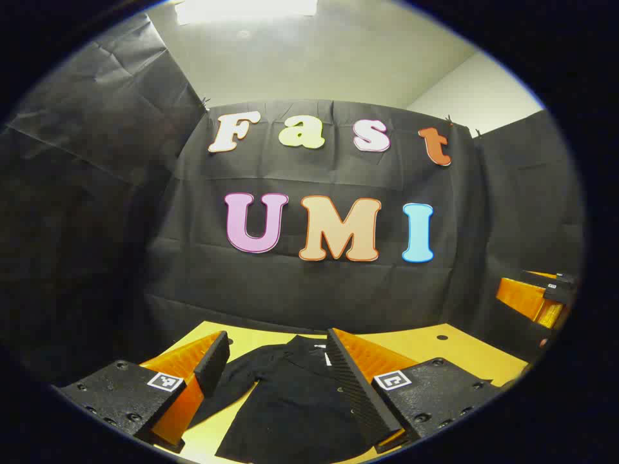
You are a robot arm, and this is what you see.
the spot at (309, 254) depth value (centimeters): 81.6
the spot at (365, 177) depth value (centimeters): 85.8
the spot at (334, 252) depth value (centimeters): 81.1
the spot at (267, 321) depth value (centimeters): 78.8
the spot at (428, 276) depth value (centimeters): 76.7
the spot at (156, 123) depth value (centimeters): 58.9
